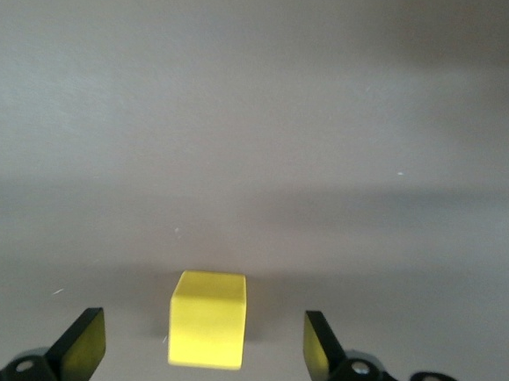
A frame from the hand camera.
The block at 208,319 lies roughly 6.1 cm from the fingertips.
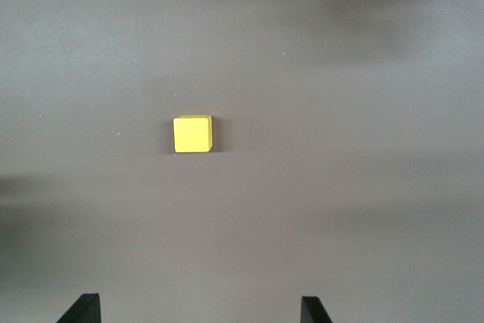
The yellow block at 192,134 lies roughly 35.2 cm from the fingertips.
